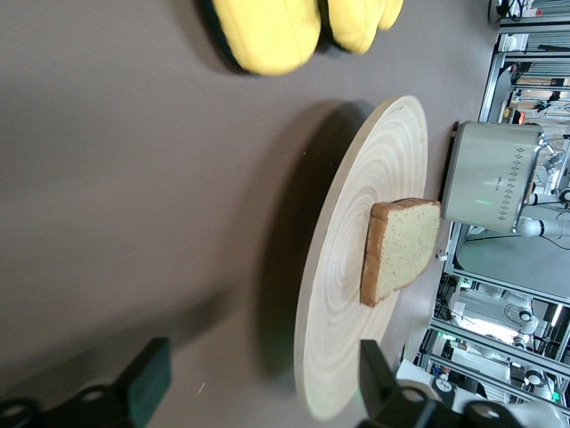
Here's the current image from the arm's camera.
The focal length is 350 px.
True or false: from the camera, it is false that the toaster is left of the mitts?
true
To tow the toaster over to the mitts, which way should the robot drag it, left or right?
left
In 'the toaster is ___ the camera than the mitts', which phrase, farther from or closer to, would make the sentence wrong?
closer to
